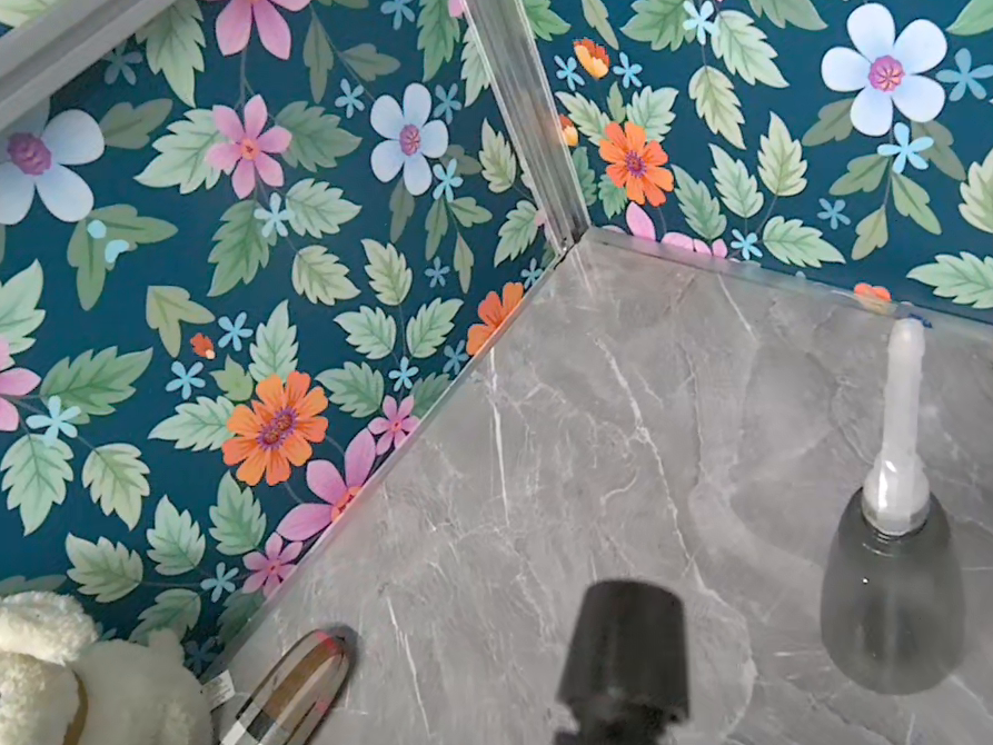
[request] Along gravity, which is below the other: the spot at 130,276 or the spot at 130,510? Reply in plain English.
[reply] It's the spot at 130,510.
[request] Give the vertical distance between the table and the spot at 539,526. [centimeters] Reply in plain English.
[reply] It's 0cm up.
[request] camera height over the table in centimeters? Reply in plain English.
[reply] It's 49cm up.
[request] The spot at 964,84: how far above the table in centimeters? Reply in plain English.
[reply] Its height is 18cm.
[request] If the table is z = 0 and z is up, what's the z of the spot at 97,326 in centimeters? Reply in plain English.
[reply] Its height is 24cm.
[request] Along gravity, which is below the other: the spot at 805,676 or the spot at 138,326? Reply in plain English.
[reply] The spot at 805,676 is lower.
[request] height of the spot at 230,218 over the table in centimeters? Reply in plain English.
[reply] It's 23cm up.
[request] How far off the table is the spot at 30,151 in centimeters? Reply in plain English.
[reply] It's 34cm up.
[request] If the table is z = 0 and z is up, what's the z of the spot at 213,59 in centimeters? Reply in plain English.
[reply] Its height is 32cm.
